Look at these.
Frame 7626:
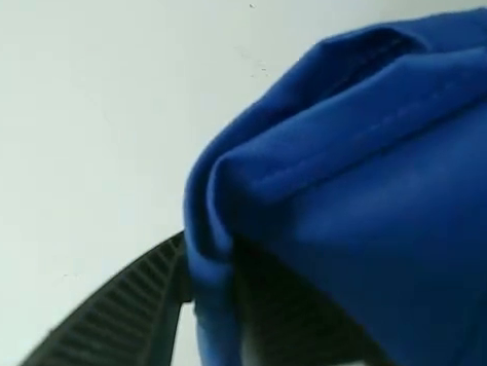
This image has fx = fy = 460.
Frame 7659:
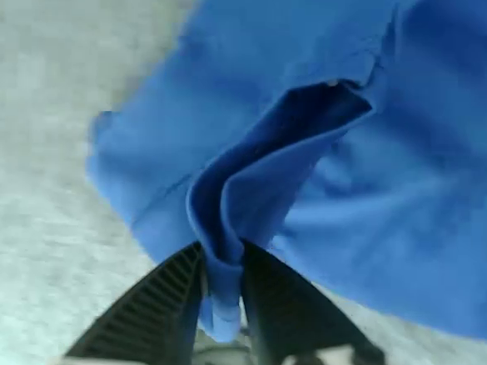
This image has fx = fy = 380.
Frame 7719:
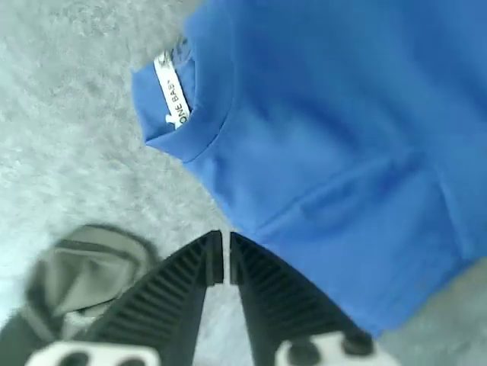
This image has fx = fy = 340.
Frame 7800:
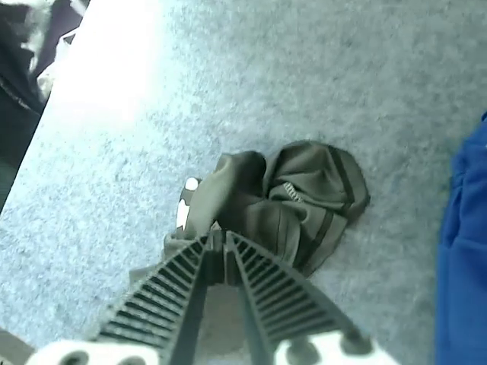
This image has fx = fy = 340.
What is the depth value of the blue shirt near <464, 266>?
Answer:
The depth is 10.0 in.
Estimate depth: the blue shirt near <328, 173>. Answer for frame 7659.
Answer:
Its depth is about 7.5 in.
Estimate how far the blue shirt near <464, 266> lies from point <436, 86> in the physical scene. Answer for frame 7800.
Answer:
My estimate is 6.0 in.
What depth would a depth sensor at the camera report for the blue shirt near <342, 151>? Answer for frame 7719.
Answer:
Around 7.4 in.
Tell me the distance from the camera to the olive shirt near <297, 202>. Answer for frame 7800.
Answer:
11.4 in.
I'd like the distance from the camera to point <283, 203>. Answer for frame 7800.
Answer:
Estimated at 11.0 in.
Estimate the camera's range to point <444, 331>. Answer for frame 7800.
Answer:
About 10.1 in from the camera.
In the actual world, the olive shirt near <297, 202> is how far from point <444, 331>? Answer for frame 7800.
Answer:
About 5.7 in, straight-line.
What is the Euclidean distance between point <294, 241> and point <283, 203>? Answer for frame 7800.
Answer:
The distance is about 1.2 in.
